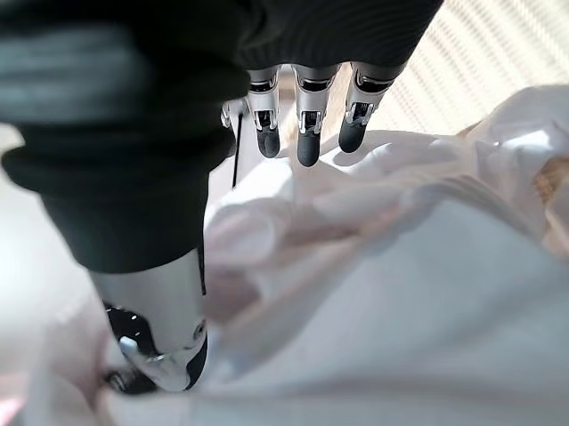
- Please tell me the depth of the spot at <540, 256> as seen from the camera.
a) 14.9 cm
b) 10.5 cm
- a) 14.9 cm
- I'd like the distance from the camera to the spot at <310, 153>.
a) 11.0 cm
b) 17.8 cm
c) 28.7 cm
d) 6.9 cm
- b) 17.8 cm
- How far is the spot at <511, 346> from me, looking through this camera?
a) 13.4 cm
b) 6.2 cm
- a) 13.4 cm
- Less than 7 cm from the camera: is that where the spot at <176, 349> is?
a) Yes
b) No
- b) No
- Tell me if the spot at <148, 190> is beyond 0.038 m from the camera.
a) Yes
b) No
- a) Yes
